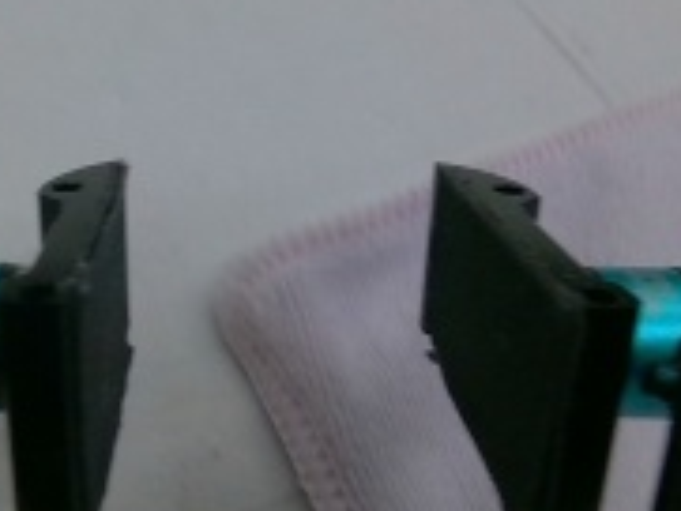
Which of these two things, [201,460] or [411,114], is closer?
[201,460]

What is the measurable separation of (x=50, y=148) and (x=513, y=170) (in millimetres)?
87

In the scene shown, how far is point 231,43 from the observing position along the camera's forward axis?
6.39 inches

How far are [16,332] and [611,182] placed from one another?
12.8cm

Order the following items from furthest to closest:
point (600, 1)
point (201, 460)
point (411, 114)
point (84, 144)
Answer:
point (600, 1) > point (411, 114) > point (84, 144) > point (201, 460)

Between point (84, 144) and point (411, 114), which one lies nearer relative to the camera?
point (84, 144)

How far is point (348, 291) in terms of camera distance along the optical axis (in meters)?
0.14

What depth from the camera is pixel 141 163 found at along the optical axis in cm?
14.2

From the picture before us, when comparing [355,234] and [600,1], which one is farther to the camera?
[600,1]

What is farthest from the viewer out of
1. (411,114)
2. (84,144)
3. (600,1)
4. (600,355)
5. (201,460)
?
(600,1)

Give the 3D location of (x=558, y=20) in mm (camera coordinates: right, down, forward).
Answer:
(48, -53, 189)

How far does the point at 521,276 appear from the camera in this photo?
3.36 inches

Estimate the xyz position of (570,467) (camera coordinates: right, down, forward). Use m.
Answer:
(0.020, 0.019, 0.081)

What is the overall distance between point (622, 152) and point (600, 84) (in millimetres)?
18

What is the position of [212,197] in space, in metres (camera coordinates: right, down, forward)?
(-0.023, -0.010, 0.143)

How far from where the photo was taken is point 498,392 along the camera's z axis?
90 mm

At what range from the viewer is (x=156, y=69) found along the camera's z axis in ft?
0.51

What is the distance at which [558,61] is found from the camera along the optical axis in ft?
0.60

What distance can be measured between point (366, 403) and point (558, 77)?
8.8 centimetres

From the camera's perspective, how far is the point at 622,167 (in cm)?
17.0

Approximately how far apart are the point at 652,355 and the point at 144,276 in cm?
7.8

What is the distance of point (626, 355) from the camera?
0.257 ft

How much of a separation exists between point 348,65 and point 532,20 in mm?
47
